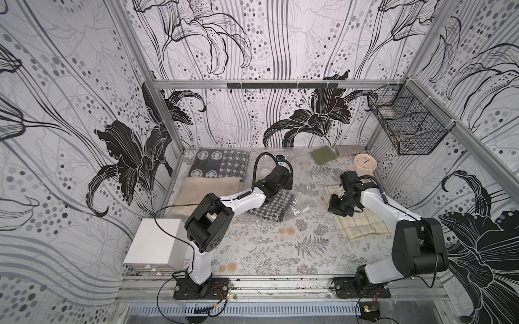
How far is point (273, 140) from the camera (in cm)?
123.8
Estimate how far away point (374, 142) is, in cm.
120.6
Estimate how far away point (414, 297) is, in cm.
72.7
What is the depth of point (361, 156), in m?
1.148
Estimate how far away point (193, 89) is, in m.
0.973
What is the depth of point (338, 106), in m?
1.062
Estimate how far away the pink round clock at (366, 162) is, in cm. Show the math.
Endpoints: (354, 162), (377, 162)
Real size ≈ 12.8 cm
Apparent size = 377 - 354 = 23 px
Focal length ≈ 200 px
Distance = focal length * real size / apparent size = 200 * 12.8 / 23 = 111.3 cm
